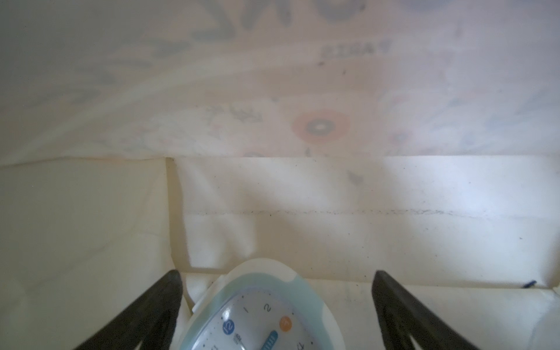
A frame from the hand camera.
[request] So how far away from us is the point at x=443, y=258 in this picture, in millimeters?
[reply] The point at x=443, y=258 sits about 173 mm away.
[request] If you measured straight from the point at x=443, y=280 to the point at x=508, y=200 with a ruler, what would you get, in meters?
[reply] I get 0.101 m.
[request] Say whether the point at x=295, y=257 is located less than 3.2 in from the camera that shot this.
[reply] nope
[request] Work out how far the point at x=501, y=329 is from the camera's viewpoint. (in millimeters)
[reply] 154 mm or so.
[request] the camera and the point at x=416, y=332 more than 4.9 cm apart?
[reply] yep
